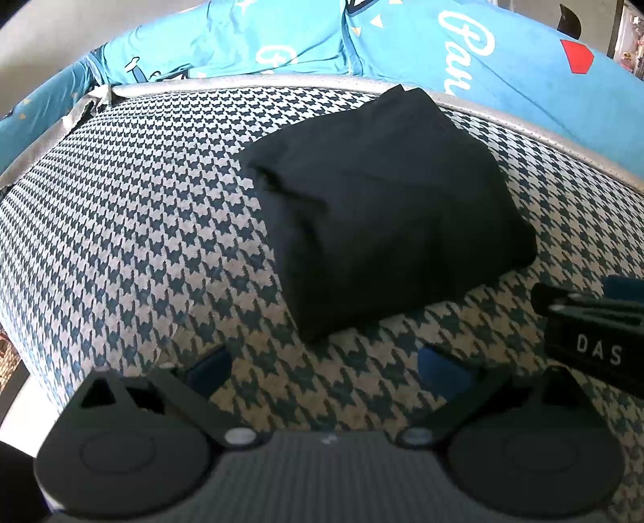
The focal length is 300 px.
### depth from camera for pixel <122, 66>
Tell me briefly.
I'd say 46.5 cm.

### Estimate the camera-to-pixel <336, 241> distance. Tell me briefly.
That's 20.7 cm.

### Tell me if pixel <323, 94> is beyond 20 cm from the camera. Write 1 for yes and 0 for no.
1

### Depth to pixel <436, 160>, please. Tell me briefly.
21.8 cm, roughly.

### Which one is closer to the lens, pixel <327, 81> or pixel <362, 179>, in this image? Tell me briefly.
The nearer one is pixel <362, 179>.

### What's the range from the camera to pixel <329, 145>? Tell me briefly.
The camera is 24.7 cm from pixel <329, 145>.

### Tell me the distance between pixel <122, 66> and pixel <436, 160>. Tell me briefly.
Close to 77.6 cm.

